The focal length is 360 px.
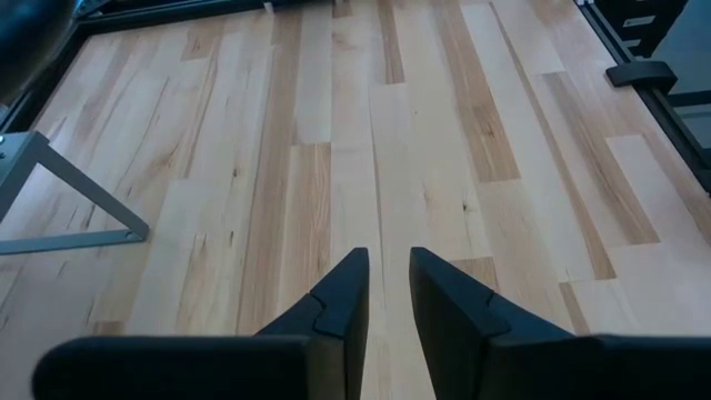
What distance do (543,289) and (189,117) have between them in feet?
1.380

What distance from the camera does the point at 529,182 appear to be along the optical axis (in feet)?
1.071

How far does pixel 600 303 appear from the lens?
0.263 metres

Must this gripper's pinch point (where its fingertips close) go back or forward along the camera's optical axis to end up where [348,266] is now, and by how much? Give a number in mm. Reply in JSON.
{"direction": "back", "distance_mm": 18}

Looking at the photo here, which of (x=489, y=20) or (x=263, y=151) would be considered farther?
(x=489, y=20)

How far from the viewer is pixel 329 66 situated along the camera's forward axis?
1.493 feet

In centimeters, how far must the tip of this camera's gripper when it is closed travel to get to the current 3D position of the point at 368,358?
18.0

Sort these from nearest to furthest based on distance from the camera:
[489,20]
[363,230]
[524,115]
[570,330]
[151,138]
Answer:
[570,330] → [363,230] → [524,115] → [151,138] → [489,20]

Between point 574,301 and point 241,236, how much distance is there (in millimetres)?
282

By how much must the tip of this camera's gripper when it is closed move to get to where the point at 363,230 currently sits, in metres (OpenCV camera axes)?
(-0.005, 0.005, 0.212)

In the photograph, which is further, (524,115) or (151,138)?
(151,138)

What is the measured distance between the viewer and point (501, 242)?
0.979ft

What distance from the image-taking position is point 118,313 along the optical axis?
0.307 metres

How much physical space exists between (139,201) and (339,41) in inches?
12.39

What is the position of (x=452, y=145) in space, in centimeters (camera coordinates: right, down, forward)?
(9.5, -5.9, 36.1)

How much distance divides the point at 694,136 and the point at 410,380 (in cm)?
34.1

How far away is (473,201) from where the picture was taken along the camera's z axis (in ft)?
1.060

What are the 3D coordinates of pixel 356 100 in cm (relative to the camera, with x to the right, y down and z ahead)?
(-0.2, -11.8, 41.4)

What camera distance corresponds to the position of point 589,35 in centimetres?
42.7

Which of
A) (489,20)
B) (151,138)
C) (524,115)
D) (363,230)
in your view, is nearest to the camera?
(363,230)

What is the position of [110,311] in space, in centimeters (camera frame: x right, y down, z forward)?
(-21.5, 9.4, 31.0)

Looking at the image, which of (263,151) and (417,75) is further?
(417,75)

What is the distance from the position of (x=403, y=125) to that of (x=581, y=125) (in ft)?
0.577

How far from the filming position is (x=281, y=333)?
59 millimetres

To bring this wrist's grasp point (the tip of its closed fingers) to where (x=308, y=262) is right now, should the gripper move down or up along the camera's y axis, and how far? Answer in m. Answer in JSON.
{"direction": "down", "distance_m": 0.032}

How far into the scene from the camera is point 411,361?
259 mm

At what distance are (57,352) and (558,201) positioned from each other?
0.344 meters
